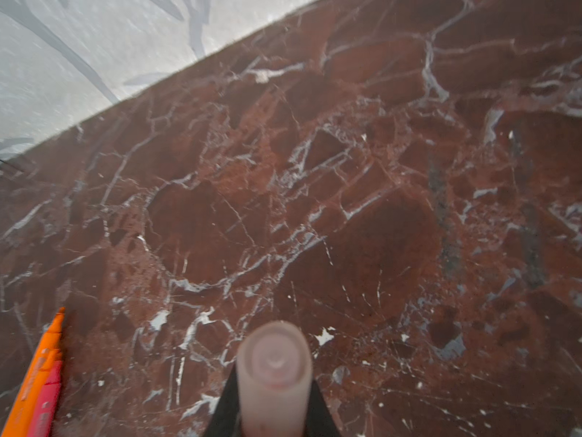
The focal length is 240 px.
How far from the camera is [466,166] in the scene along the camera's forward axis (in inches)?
7.83

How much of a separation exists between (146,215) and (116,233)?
4.7 cm

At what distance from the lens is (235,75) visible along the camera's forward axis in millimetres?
337

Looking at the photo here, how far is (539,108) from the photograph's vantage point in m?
0.201

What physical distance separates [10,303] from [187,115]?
13.58 inches

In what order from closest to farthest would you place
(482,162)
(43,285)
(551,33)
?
(482,162) < (551,33) < (43,285)

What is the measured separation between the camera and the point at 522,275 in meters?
0.164

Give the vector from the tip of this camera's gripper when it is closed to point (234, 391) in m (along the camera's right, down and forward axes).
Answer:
(-0.006, -0.003, -0.022)

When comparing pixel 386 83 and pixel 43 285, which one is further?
pixel 43 285

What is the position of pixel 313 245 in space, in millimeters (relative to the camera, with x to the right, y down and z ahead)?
(17, 22, 208)

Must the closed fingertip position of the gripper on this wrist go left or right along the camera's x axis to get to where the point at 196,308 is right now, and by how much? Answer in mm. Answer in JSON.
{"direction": "left", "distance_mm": 77}

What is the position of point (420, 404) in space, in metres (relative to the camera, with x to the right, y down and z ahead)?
(0.034, 0.047, 0.069)

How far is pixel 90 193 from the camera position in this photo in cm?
34.0

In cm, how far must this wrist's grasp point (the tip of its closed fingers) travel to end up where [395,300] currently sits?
11.6

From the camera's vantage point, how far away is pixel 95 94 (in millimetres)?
445

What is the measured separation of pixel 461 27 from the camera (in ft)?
0.825

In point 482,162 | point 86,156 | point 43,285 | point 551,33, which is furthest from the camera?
point 86,156

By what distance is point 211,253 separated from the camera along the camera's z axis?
9.27 inches

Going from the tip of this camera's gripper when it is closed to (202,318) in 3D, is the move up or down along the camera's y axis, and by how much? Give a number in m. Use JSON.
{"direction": "down", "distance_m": 0.032}

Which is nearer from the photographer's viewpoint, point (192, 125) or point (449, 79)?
point (449, 79)

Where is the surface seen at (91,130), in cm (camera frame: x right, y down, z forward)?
(-36.6, -15.0, 41.5)

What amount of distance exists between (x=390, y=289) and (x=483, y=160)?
0.114 m

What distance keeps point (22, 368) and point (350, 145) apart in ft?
1.405

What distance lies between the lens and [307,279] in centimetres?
19.9

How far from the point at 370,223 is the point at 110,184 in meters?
0.353

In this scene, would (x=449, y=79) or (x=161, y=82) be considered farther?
(x=161, y=82)

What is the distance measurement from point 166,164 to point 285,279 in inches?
8.79
